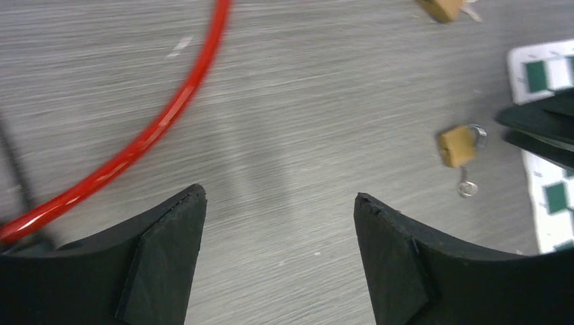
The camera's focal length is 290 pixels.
nearest pick (the spot at pixel (x=546, y=65), the spot at pixel (x=227, y=179)):
the spot at pixel (x=227, y=179)
nearest pick (the spot at pixel (x=284, y=268), the spot at pixel (x=55, y=173)):
the spot at pixel (x=55, y=173)
nearest pick (the spot at pixel (x=560, y=190), the spot at pixel (x=15, y=202)):
the spot at pixel (x=15, y=202)
3D distance between the spot at pixel (x=15, y=202) and the spot at pixel (x=227, y=179):
15.2cm
measured depth of the spot at pixel (x=266, y=103):
25.9cm
